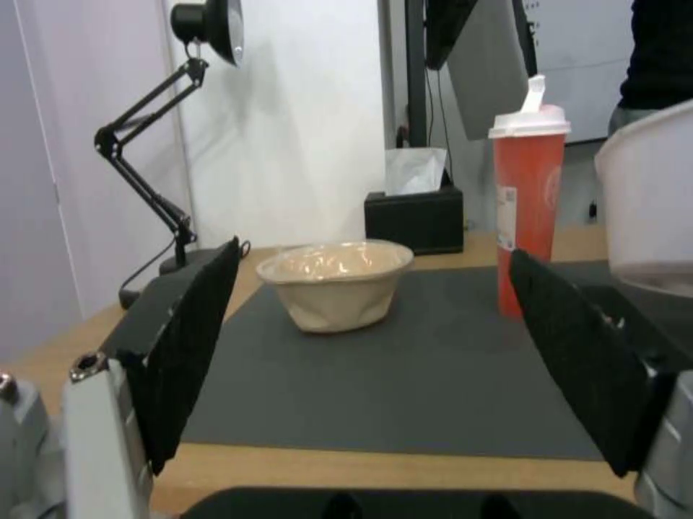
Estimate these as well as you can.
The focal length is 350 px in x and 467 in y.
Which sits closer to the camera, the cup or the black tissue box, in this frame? The cup.
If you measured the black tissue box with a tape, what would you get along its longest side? ~0.199 m.
